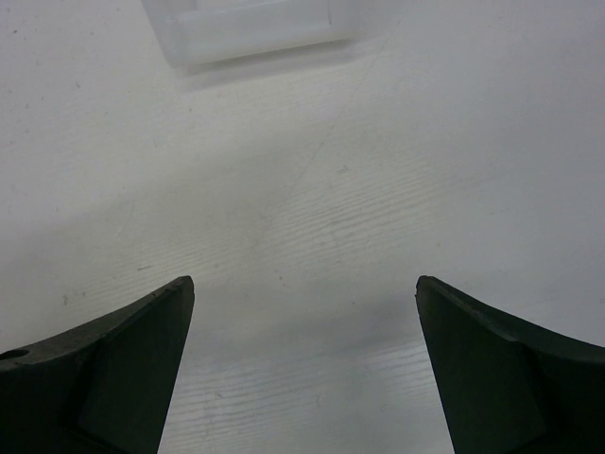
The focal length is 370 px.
<question>how far is pixel (108, 73) from pixel (442, 77) in real life
Answer in inches. Answer in JSON.</question>
<answer>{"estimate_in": 9.1}</answer>
<question>Where along the depth axis is pixel (442, 77), counting from the camera, in inches? Answer in JSON.</question>
<answer>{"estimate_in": 9.2}</answer>
<question>In terms of distance to the camera, which is greater: pixel (73, 356) or pixel (79, 296)? Answer in JSON.</question>
<answer>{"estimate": "pixel (79, 296)"}</answer>
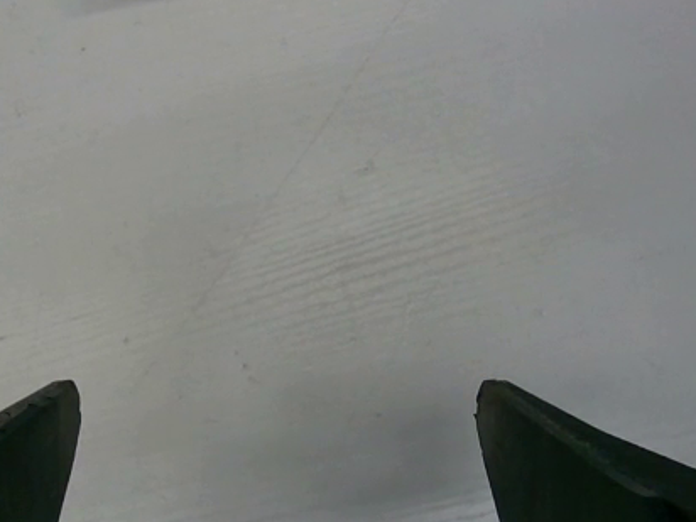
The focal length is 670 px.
<question>how far is pixel (141, 463) from pixel (619, 201) in real life
Answer in inches. Answer in JSON.</question>
<answer>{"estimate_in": 7.2}</answer>
<question>Where along the depth axis is pixel (418, 467), counting from the camera, in inches? Answer in JSON.</question>
<answer>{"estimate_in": 8.6}</answer>
